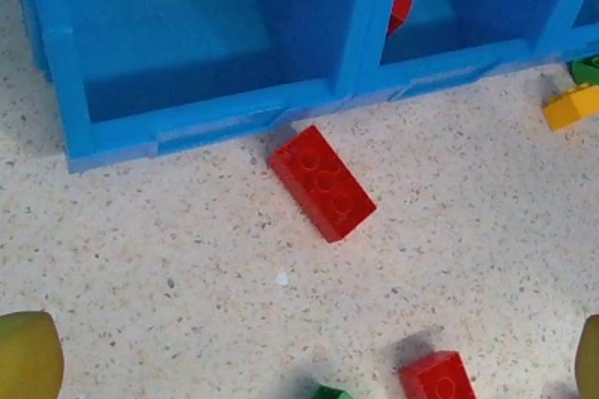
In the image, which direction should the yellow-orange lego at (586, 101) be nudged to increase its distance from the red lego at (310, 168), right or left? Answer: Right.
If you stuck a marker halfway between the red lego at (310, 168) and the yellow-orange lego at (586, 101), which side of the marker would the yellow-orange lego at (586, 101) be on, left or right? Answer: Right.
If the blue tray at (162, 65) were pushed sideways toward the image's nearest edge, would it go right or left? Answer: Left.
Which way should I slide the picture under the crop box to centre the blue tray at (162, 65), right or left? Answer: Right.
